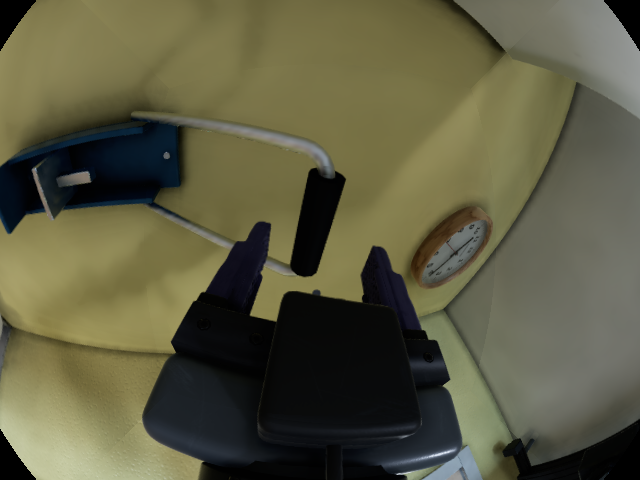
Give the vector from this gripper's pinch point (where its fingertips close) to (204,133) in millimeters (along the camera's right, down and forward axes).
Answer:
(-147, -144, 80)

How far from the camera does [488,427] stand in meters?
0.526

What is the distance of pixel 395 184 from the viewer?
0.385 meters

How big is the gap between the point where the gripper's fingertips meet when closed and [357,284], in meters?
0.443

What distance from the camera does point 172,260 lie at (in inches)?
13.86

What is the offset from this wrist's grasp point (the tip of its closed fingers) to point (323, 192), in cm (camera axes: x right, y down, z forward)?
(0.3, -3.8, -1.7)

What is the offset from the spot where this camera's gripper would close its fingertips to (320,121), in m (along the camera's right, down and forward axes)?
(0.002, -0.168, 0.116)

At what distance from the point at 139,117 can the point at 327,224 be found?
0.754ft

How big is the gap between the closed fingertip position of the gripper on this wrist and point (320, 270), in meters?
0.337

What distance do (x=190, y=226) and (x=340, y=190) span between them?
0.177m

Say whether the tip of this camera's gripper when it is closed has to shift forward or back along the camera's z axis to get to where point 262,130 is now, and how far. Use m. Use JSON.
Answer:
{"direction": "back", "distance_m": 0.020}

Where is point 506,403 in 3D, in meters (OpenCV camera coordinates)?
(0.854, 0.748, 0.567)

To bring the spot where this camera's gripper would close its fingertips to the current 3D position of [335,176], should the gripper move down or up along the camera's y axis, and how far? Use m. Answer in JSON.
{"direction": "up", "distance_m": 0.051}

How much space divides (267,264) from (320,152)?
0.396ft

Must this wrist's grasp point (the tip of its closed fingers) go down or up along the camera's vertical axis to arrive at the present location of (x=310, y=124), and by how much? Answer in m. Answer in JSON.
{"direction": "up", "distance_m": 0.163}

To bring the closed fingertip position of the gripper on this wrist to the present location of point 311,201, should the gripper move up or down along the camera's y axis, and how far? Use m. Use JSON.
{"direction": "up", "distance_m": 0.033}

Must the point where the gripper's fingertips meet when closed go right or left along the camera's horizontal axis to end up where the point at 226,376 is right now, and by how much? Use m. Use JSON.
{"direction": "left", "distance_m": 0.024}

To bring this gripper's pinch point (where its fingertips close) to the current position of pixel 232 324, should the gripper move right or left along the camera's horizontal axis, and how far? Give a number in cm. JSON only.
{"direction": "left", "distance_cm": 2.7}

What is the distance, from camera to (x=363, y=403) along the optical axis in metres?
0.033

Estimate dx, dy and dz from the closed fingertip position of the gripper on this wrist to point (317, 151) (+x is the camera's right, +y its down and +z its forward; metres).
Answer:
(-0.001, -0.064, -0.023)
